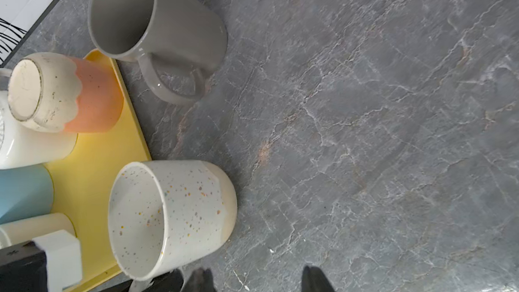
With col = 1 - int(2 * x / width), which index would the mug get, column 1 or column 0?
column 1
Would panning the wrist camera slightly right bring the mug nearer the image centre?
no
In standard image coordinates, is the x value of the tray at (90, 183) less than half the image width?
yes
